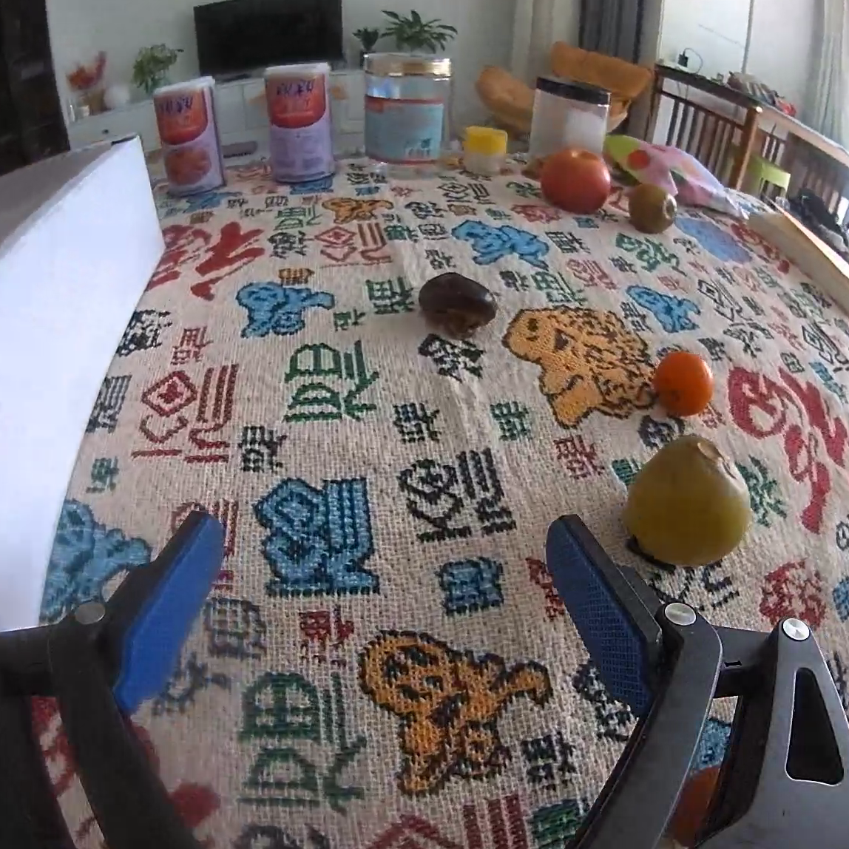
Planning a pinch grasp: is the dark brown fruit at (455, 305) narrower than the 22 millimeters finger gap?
no
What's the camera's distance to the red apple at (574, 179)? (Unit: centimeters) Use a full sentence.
From where the picture was taken, the red apple at (574, 179) is about 35.8 centimeters away.
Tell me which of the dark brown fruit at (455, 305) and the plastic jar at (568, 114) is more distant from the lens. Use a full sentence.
Between the plastic jar at (568, 114) and the dark brown fruit at (455, 305), the one that lies farther from the camera is the plastic jar.
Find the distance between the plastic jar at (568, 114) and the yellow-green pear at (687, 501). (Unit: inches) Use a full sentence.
The 3D distance between the plastic jar at (568, 114) and the yellow-green pear at (687, 501) comes to 16.8 inches.
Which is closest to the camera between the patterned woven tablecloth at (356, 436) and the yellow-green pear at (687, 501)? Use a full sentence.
Looking at the patterned woven tablecloth at (356, 436) and the yellow-green pear at (687, 501), the camera sits closer to the yellow-green pear.
